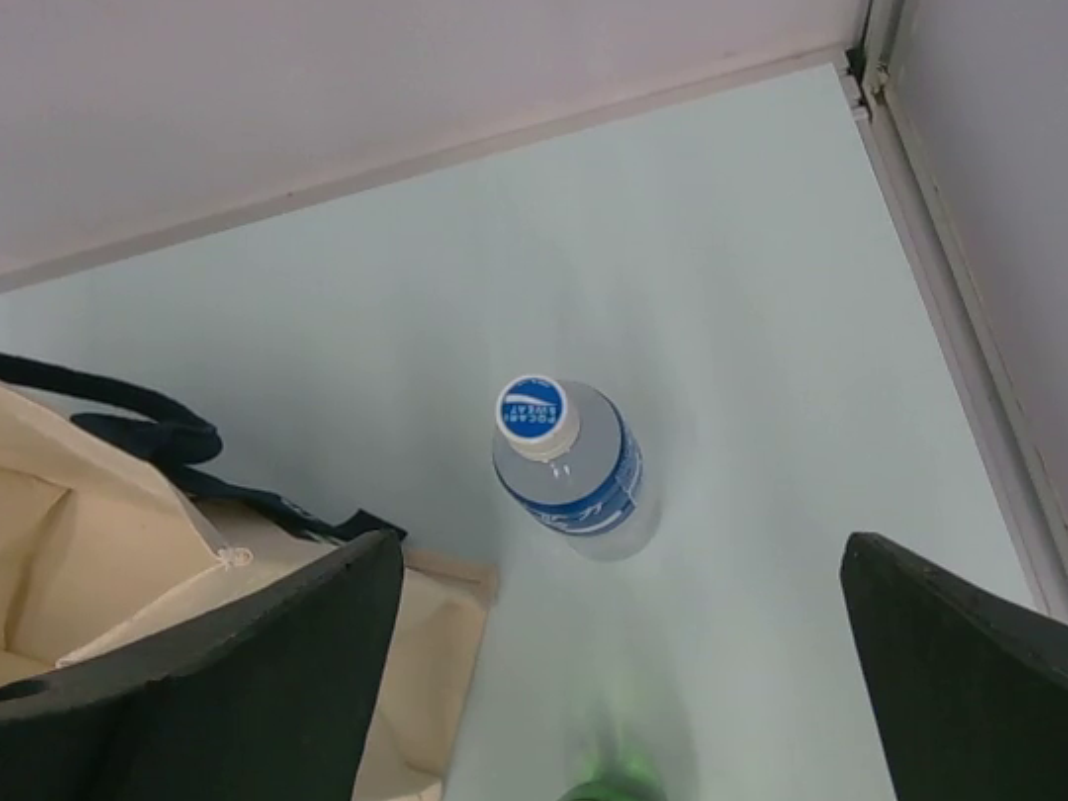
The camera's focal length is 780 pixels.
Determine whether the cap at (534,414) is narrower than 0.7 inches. nope
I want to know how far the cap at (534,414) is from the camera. 11.9 inches
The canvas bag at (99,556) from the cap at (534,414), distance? 16.0 inches
